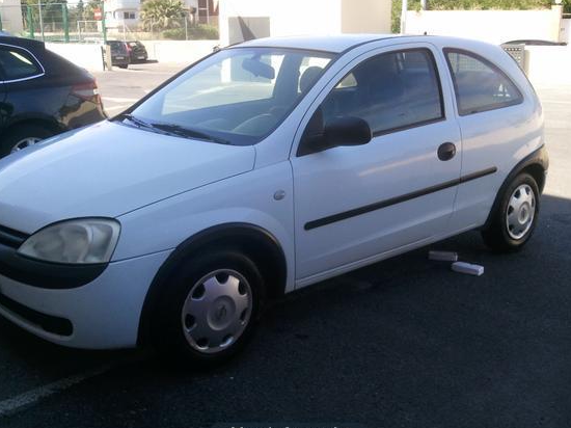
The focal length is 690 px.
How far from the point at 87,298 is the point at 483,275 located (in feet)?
9.57

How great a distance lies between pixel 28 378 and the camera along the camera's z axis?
340 cm

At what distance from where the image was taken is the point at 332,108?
3.91 meters

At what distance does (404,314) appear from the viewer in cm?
421

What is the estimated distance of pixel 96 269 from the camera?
3018mm

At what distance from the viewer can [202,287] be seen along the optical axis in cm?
331

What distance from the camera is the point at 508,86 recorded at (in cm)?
502

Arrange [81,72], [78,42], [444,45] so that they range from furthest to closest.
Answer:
[78,42], [81,72], [444,45]

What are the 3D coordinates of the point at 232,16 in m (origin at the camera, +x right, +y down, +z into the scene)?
(-2.05, -7.58, 26.25)

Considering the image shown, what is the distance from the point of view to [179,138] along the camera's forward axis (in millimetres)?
3800

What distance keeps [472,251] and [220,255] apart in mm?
2684

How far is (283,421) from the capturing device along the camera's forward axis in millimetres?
3067

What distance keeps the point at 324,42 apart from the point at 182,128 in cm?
107

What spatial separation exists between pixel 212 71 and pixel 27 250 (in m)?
2.00

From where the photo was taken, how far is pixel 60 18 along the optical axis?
31896 millimetres

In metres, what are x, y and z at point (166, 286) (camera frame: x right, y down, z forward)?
(-0.55, 0.33, 3.17)

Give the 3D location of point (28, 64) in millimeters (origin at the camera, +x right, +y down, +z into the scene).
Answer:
(-2515, -1458, 6718)

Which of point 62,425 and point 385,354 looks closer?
point 62,425

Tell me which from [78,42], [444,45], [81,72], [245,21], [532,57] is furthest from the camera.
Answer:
[78,42]

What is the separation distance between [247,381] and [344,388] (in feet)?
1.57

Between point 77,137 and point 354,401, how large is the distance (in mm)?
2243

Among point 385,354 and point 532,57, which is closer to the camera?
point 385,354
